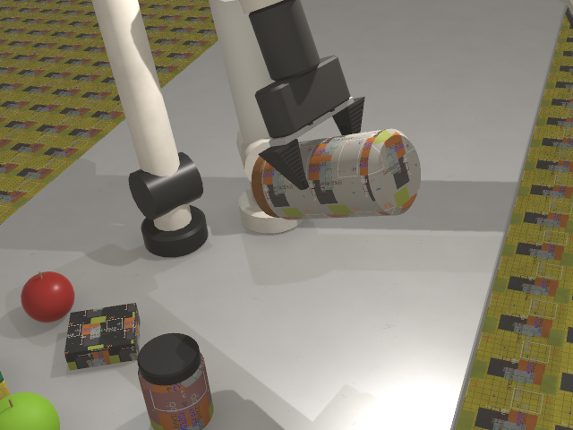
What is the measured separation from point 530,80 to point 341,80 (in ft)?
2.77

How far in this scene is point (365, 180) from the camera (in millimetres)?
631

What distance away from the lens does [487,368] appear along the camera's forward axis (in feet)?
6.26

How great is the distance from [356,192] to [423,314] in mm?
318

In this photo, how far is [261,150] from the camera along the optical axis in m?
1.00

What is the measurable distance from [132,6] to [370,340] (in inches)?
19.34

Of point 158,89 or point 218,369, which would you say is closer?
point 218,369

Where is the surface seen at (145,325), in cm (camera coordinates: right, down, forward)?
(-17.6, 13.8, 93.1)

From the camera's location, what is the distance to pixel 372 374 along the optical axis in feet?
2.74

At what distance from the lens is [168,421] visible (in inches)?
29.88

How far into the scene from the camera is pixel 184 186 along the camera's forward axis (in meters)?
1.01

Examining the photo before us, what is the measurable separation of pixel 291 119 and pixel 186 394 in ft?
0.98

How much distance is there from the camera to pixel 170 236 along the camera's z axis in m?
1.03

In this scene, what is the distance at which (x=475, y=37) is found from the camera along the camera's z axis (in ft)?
5.33

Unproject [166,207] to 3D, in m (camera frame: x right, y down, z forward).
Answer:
(-0.161, -0.010, 1.003)

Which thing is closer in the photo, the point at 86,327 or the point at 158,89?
the point at 86,327
